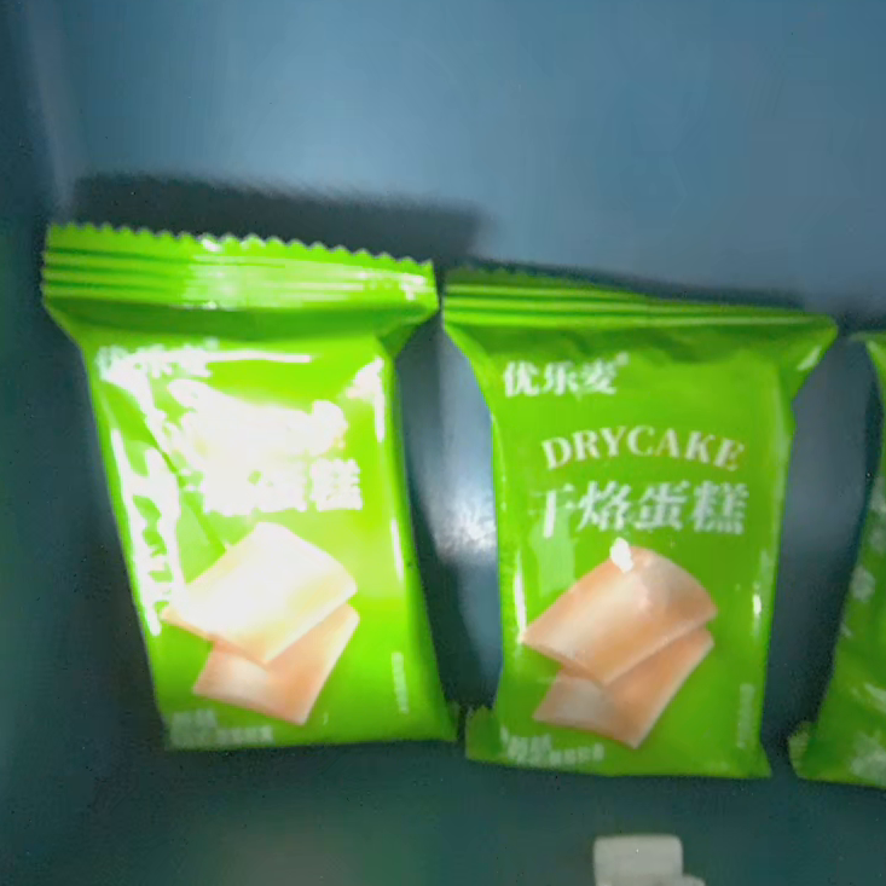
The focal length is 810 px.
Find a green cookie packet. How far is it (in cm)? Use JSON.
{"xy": [239, 340], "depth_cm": 14.7}
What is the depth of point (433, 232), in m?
0.158
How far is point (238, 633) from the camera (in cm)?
17.3
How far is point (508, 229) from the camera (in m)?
0.157
